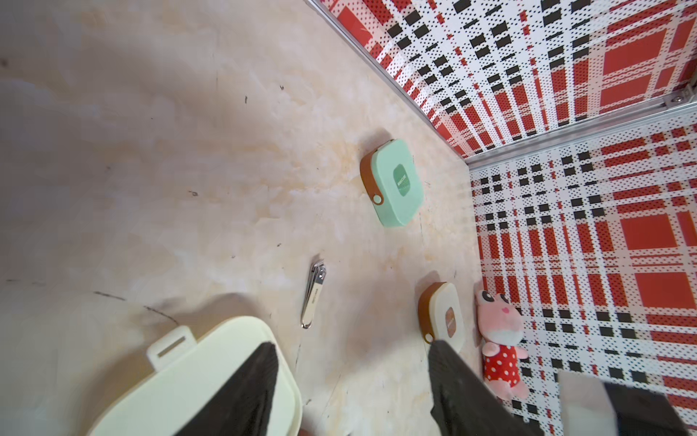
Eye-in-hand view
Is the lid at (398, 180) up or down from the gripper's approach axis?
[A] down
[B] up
[A] down
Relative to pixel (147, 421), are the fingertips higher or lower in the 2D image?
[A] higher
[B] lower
[A] higher
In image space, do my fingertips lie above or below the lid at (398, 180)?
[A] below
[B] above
[A] below
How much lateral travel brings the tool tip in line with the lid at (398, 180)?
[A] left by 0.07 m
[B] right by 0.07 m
[B] right by 0.07 m
